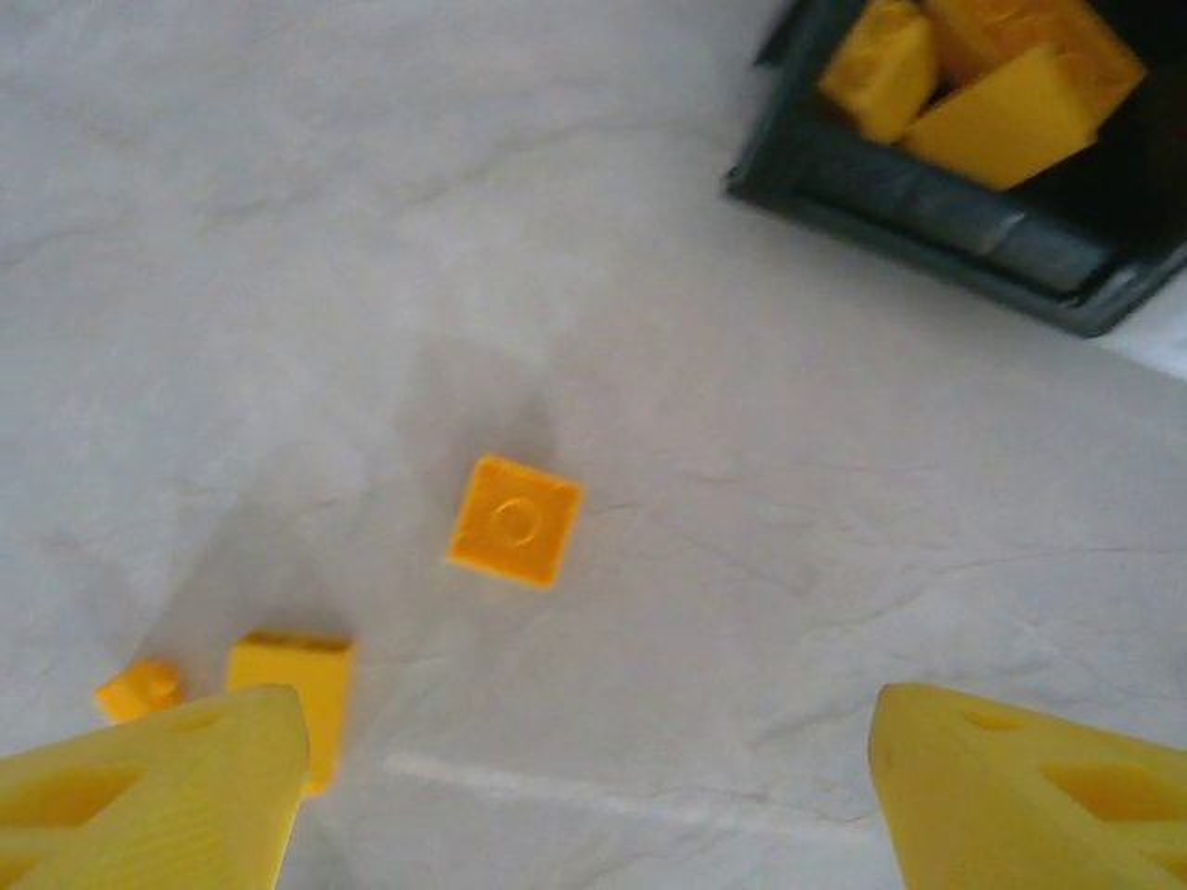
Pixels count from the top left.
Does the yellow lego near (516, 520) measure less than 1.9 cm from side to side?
No
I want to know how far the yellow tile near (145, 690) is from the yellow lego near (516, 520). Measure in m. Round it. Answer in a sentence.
The direct distance between the yellow tile near (145, 690) and the yellow lego near (516, 520) works out to 0.11 m.
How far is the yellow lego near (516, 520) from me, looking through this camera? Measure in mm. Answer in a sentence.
The yellow lego near (516, 520) appears at a camera distance of 210 mm.
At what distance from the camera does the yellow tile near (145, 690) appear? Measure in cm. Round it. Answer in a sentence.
The camera sees the yellow tile near (145, 690) at a depth of 20 cm.
